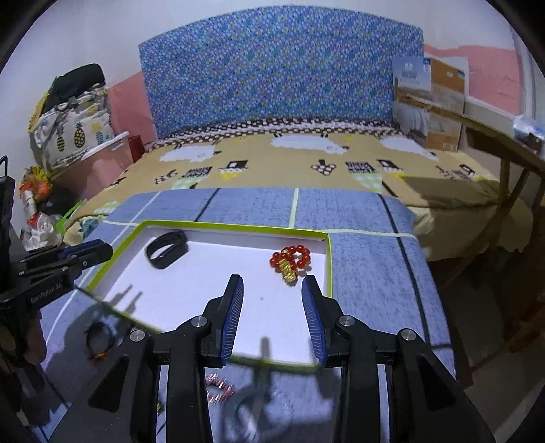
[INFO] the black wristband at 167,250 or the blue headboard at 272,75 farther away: the blue headboard
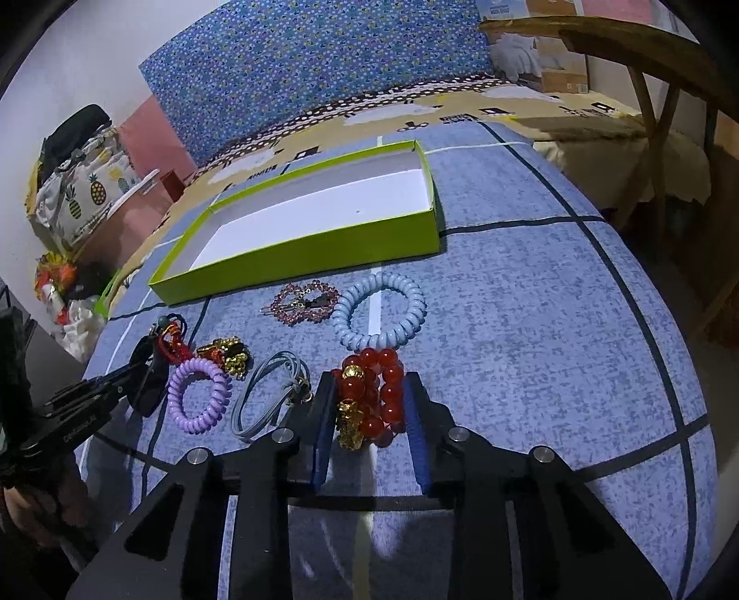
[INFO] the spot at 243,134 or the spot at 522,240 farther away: the spot at 243,134
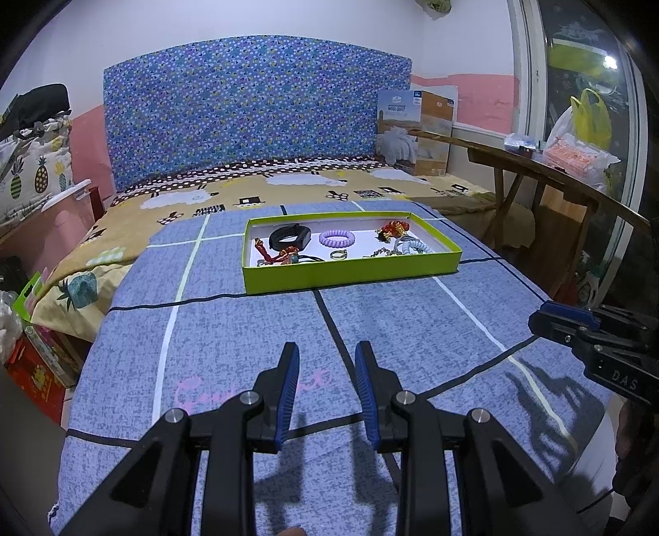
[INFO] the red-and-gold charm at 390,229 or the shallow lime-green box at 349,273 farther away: the red-and-gold charm
